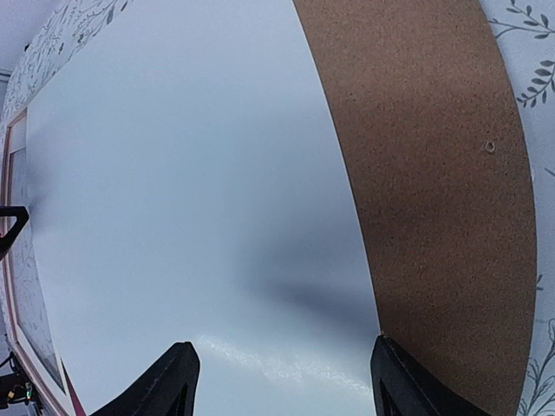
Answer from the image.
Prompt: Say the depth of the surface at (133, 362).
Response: 16.5cm

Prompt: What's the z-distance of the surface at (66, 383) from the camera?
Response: 22.8cm

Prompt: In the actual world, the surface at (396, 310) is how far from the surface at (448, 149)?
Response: 5.9cm

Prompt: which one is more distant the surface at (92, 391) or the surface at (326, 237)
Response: The surface at (92, 391)

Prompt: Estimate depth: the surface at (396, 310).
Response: 9.5cm

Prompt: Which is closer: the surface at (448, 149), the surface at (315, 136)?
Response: The surface at (448, 149)

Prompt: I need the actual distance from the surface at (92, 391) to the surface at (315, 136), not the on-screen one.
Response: 28.3cm

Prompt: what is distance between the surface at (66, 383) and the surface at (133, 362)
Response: 17.8cm

